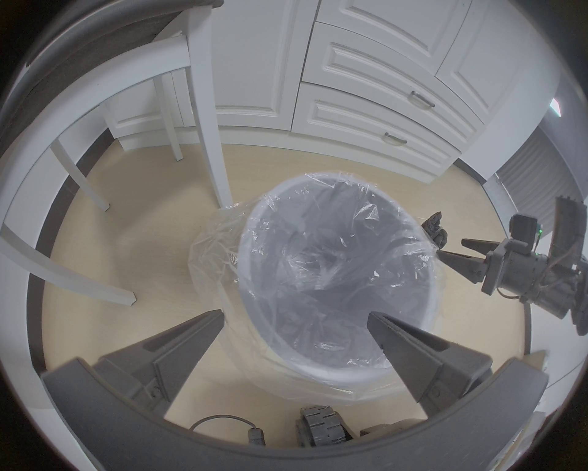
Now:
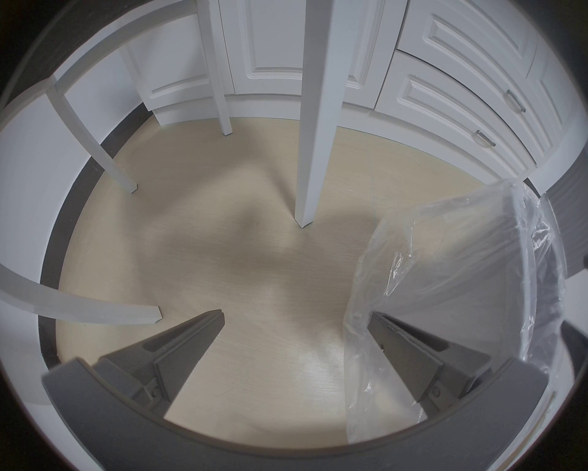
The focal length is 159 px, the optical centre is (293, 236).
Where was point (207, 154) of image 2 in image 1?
[164, 177]
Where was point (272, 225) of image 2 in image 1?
[210, 226]
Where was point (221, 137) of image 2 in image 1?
[174, 162]
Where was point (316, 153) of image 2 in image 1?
[217, 180]
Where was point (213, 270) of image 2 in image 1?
[172, 260]
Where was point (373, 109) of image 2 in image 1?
[290, 130]
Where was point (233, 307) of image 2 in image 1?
[186, 283]
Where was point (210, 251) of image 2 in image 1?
[169, 248]
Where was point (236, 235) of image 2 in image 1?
[186, 235]
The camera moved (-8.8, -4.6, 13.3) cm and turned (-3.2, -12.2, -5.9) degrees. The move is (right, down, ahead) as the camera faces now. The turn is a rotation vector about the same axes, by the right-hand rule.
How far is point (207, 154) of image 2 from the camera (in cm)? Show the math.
Same point in image 1: (164, 177)
Lens distortion: too large to triangulate
Depth by eye ≈ 37.1 cm
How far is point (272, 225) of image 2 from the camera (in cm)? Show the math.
Same point in image 1: (210, 226)
Lens distortion: too large to triangulate
Depth by eye ≈ 29.2 cm
